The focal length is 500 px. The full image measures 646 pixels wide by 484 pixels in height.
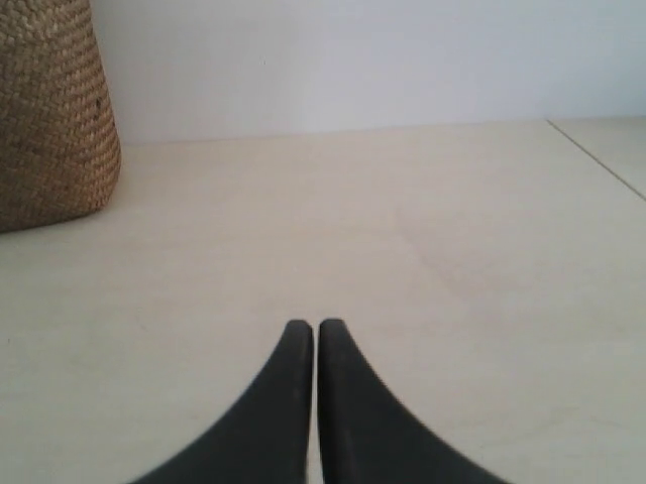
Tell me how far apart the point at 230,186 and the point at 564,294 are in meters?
0.35

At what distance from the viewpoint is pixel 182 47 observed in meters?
0.60

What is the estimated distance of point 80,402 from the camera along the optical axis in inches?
12.67

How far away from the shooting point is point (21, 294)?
41.2 cm

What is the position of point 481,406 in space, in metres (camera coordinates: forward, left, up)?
(0.307, -0.098, -0.115)

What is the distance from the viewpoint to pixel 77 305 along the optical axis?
15.73 inches

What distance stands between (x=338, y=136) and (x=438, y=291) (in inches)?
12.47

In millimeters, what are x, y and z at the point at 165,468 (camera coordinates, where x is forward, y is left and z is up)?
(61, 19, -30)

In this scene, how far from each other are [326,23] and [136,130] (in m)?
0.28

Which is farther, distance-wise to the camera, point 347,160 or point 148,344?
point 347,160

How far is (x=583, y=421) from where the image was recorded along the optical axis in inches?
11.64

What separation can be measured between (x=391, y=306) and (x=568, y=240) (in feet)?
0.60

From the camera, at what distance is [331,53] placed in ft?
2.02

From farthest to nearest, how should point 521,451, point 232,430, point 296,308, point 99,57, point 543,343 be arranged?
point 99,57 > point 296,308 > point 543,343 > point 521,451 > point 232,430

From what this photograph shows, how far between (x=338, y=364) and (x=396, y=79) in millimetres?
592

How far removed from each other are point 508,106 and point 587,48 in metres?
0.11

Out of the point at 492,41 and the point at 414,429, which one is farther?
the point at 492,41

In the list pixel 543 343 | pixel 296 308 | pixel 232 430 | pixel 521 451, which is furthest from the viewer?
pixel 296 308

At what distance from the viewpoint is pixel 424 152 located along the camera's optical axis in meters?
0.60

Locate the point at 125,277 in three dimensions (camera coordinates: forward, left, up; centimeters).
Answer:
(42.5, 16.7, -4.9)

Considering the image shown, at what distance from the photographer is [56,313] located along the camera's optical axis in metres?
0.39

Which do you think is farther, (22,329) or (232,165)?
(232,165)

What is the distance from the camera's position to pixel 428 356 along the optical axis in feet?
1.12
